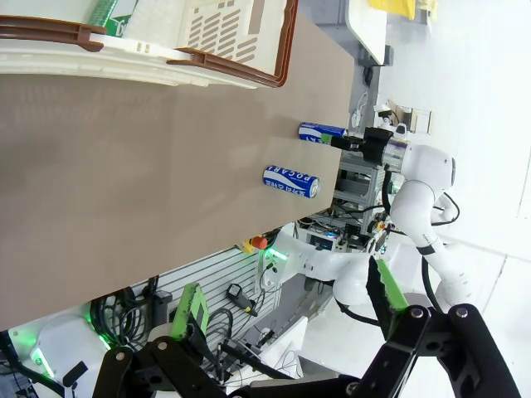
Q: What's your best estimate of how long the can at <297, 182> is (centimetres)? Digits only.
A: 13.9
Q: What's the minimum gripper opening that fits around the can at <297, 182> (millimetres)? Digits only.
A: 52
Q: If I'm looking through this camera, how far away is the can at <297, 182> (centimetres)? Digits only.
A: 67.6
